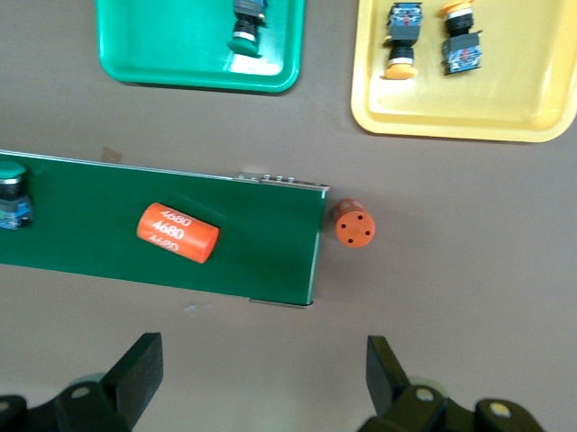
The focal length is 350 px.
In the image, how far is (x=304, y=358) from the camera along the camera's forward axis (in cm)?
54.9

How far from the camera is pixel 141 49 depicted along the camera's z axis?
1.479ft

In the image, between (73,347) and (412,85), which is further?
(73,347)

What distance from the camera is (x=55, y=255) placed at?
454mm

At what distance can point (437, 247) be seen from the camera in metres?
0.489

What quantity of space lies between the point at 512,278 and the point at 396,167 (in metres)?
0.234

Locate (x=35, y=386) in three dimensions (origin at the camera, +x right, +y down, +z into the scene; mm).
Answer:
(-442, 294, 600)

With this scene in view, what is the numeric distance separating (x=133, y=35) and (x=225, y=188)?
0.784 ft

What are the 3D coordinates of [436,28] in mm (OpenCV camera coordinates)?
(178, -232, 422)

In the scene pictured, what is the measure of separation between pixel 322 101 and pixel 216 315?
1.155ft

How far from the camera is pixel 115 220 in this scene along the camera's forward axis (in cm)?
43.7

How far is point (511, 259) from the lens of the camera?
0.486m

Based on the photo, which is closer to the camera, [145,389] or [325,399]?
[145,389]

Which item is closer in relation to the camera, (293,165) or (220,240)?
(220,240)

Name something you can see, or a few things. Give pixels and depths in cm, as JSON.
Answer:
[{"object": "green tray", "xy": [199, 76], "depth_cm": 44.2}]

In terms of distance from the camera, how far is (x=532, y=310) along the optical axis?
0.502m

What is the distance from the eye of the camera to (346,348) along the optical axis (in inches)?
21.22

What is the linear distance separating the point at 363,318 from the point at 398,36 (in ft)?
1.256
